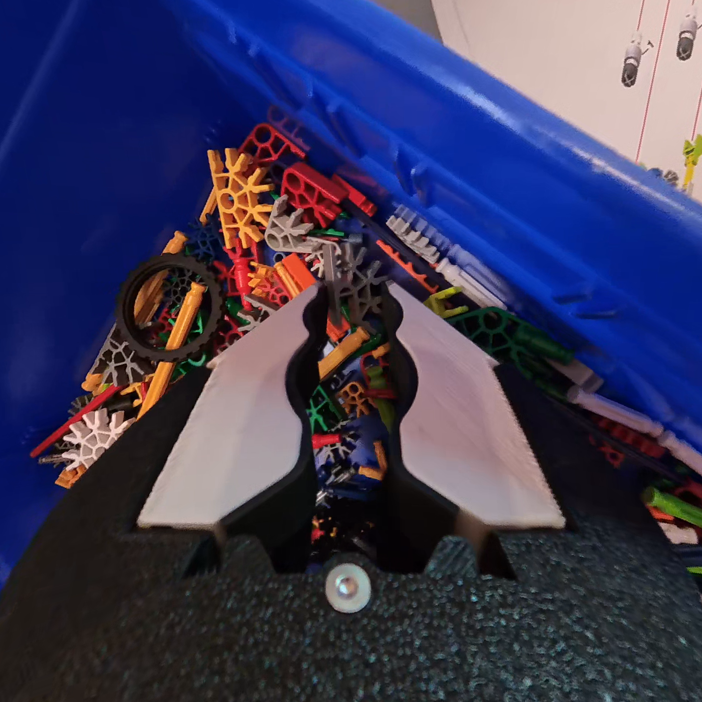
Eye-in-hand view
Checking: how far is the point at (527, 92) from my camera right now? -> About 124 mm.
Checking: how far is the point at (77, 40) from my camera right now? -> About 101 mm.
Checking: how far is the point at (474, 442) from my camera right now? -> About 77 mm.
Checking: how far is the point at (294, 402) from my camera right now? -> About 86 mm.
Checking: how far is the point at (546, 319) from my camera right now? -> About 116 mm.
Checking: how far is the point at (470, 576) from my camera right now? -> About 54 mm.
